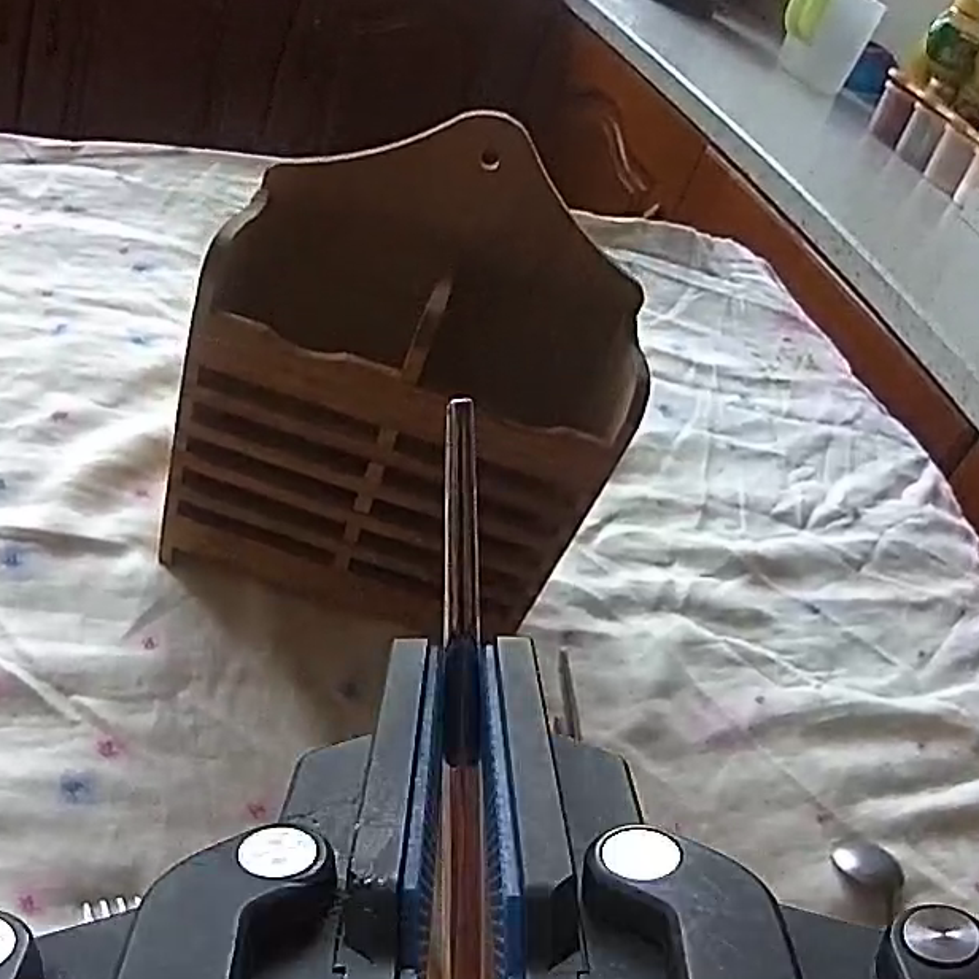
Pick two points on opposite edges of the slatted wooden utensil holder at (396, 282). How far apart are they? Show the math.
Real size ≈ 18.8 cm
Edge pixels: (349, 605), (485, 114)
Size in pixels = √((485 - 349)² + (605 - 114)²) = 509 px
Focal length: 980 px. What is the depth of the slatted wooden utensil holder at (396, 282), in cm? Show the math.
Distance from the camera = focal length · real size / size in pixels = 980 · 18.8 / 509 = 36.2 cm
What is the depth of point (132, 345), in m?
0.458
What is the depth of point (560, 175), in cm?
129.2
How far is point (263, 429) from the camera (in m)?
0.328
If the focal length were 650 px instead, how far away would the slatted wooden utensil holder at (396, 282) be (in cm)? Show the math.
Distance from the camera = focal length · real size / size in pixels = 650 · 18.8 / 509 = 24.0 cm
